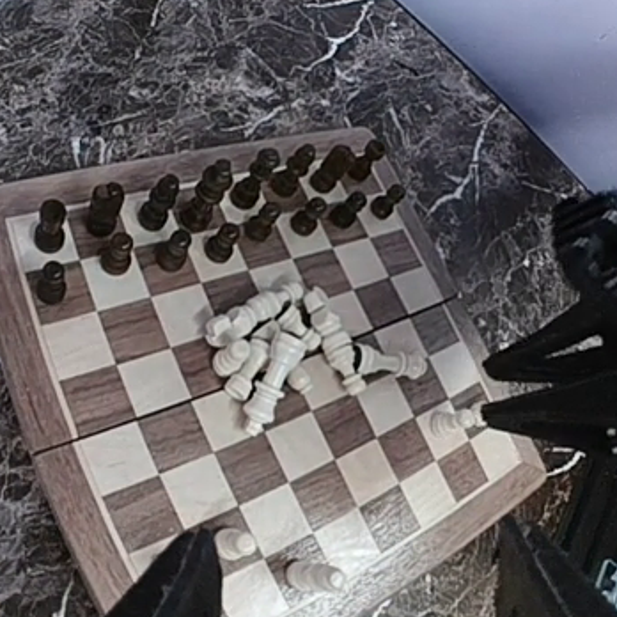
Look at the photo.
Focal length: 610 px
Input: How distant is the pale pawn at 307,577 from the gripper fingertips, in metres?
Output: The separation between the fingertips and the pale pawn at 307,577 measures 0.207 m.
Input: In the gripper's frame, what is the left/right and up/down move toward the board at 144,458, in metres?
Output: To line the gripper up with the board at 144,458 in its own frame, it should move 0.099 m left and 0.120 m down.
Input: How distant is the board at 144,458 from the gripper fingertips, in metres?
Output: The separation between the fingertips and the board at 144,458 measures 0.209 m.
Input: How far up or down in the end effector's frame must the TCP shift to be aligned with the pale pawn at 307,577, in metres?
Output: The gripper's vertical error to the pale pawn at 307,577, expressed in its own frame, is 0.173 m down.
